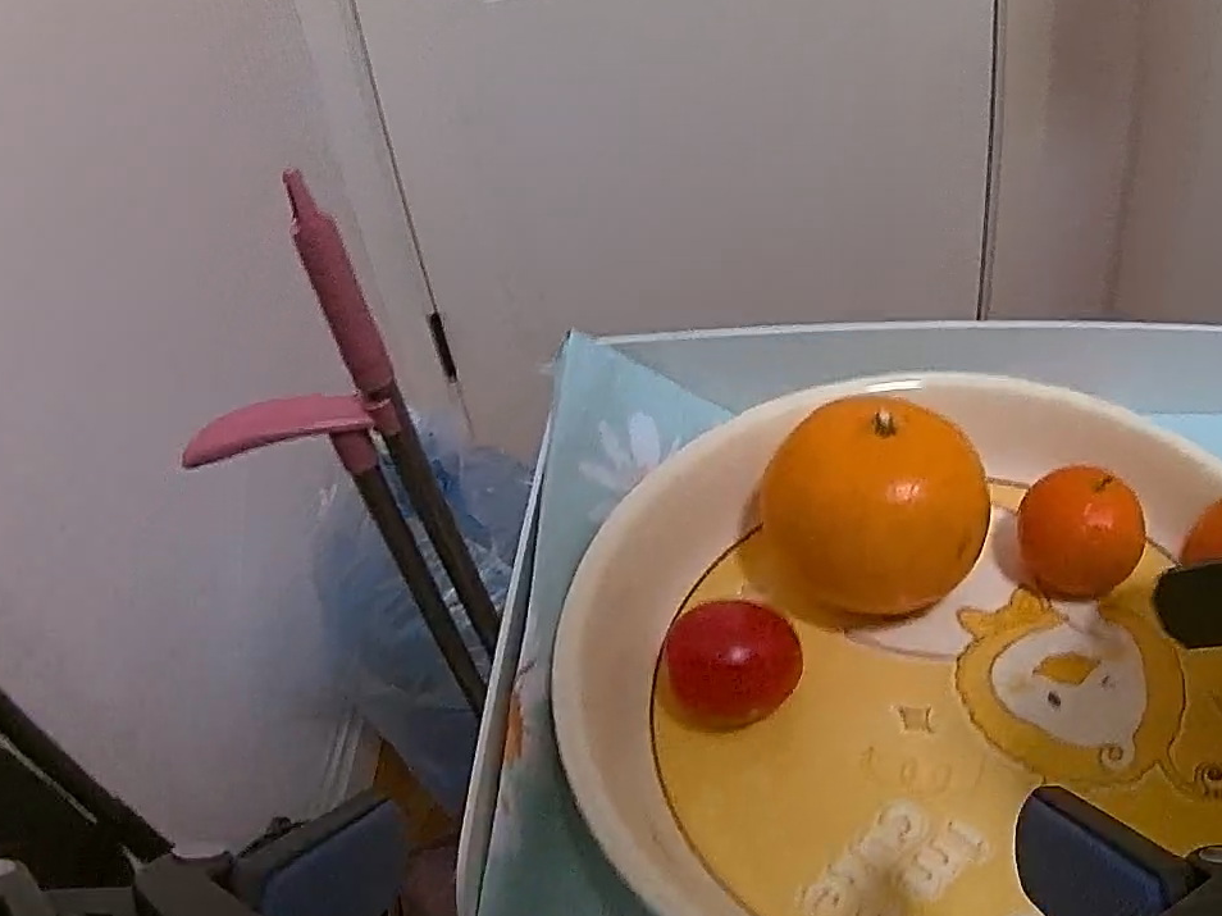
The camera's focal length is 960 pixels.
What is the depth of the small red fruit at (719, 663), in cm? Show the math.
Physical size: about 3.4 cm
Edges: (664, 663), (802, 663)
Size in pixels = 802 - 664 = 138 px
Distance from the camera = focal length * physical size / size in pixels = 960 * 3.4 / 138 = 23.7 cm
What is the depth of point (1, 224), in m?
0.513
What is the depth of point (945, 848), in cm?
21.2
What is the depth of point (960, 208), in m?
1.140
